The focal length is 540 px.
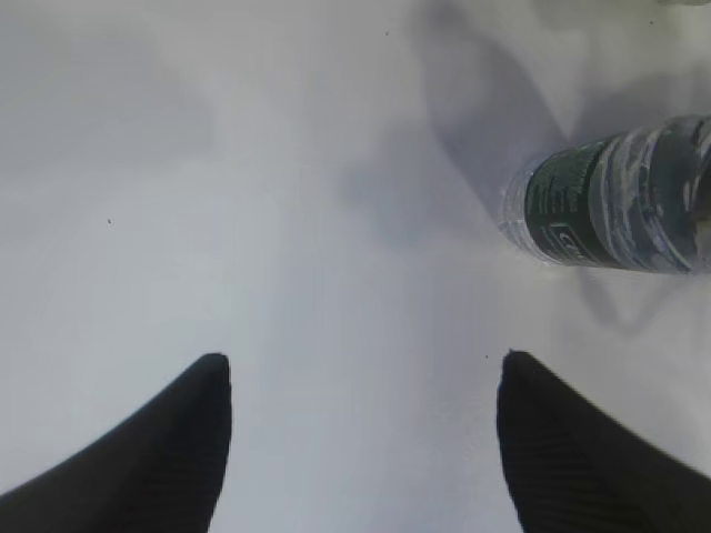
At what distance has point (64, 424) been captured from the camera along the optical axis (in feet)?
0.838

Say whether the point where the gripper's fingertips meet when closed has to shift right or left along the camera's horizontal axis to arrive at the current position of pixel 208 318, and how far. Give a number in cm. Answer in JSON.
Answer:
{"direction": "left", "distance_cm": 7.3}

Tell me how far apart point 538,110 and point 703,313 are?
14.8cm

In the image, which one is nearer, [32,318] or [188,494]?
[188,494]

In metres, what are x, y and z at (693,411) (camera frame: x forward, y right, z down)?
(0.308, 0.189, 0.091)

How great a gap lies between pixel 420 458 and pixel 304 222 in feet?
0.442

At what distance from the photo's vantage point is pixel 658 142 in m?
0.183

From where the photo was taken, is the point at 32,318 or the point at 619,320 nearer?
the point at 32,318

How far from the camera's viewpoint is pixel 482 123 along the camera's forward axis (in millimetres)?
284

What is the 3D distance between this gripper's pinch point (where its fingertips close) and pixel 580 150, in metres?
0.156

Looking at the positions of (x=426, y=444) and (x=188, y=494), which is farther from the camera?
(x=426, y=444)

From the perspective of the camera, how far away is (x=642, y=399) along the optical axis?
303 millimetres

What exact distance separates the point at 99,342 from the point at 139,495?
20.5 centimetres

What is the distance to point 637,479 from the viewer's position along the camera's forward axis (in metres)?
0.073

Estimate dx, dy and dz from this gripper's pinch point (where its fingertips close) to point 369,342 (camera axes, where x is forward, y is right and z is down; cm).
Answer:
(15.7, 0.5, 1.6)

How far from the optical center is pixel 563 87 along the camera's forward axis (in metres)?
0.291

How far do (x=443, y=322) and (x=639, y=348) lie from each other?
0.112 m

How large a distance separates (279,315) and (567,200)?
14.2 cm

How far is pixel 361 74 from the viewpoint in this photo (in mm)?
274

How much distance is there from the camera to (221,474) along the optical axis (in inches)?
4.43

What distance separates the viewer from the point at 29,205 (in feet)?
0.824

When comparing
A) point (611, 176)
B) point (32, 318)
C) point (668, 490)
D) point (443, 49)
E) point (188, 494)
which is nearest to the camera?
point (668, 490)

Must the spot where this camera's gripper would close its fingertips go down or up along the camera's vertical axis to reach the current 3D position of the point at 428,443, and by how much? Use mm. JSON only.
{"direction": "down", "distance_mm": 69}

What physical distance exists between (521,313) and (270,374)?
13.4 centimetres

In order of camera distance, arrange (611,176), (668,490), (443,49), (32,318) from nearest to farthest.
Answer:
(668,490) < (611,176) < (32,318) < (443,49)

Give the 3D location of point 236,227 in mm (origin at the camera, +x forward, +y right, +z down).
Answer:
(265, -58, -10)

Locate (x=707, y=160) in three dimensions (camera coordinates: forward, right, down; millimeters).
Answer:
(168, 107, -27)
